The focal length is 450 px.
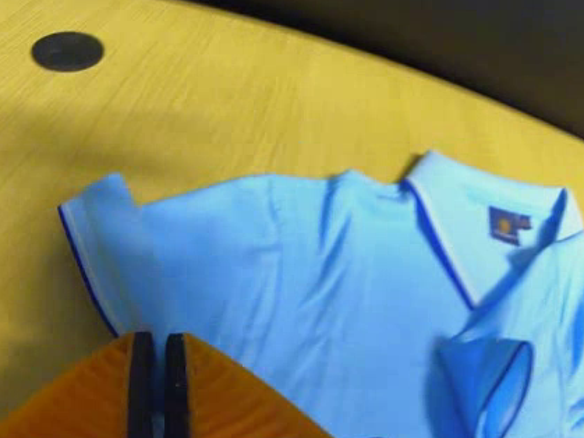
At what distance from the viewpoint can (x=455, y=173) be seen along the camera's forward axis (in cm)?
30.8

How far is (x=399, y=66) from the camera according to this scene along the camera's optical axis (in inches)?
14.80

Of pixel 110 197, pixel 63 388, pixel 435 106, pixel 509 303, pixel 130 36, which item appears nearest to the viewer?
pixel 63 388

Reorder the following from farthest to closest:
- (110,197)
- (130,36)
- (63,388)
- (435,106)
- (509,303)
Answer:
(435,106)
(130,36)
(509,303)
(110,197)
(63,388)

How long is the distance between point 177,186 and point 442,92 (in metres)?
0.27

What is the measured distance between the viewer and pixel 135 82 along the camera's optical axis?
0.864 feet

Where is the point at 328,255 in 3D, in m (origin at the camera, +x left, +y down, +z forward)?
(-0.020, 0.023, 0.242)

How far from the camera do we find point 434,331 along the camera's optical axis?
234 millimetres

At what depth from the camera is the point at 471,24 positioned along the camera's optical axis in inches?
12.20

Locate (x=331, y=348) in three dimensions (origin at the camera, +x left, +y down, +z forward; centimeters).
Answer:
(-2.2, 7.1, 21.0)

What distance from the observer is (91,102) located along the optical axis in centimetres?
24.3

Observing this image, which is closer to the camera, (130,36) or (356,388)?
(356,388)

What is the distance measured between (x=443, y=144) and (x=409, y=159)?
4.6 centimetres

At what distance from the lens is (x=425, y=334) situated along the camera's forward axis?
0.759 ft

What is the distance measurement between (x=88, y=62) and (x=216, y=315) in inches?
8.26

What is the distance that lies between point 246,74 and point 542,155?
28.8 centimetres

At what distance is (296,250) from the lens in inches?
9.30

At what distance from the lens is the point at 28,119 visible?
218 millimetres

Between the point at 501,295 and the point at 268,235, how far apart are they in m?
0.15

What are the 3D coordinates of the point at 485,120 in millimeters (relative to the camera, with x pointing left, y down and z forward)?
(-180, -88, 369)

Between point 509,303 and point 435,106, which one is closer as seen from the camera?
point 509,303

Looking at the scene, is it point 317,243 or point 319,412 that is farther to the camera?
point 317,243

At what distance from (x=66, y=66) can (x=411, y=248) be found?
0.852 ft
